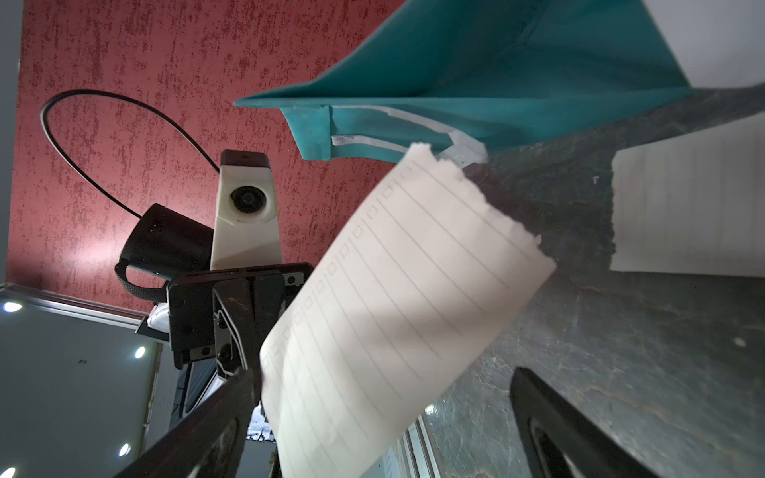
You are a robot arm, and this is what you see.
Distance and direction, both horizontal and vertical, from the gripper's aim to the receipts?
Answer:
Right: 0.009 m and up: 0.026 m.
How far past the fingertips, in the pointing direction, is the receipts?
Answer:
0.013 m.
